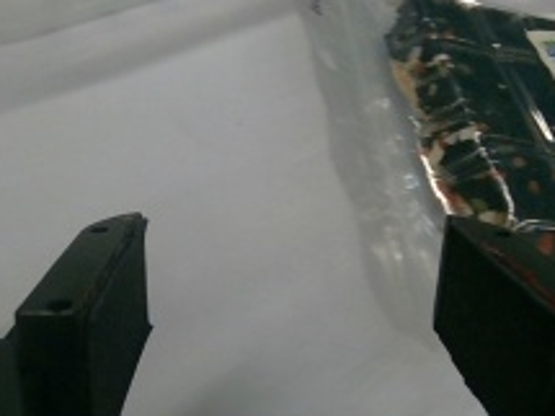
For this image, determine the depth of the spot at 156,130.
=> 18.2 cm.
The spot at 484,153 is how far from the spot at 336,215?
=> 5.3 cm.
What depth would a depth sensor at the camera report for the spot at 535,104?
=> 21.0 cm.
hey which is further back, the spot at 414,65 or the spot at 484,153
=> The spot at 414,65.
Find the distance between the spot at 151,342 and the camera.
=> 13.6 cm.
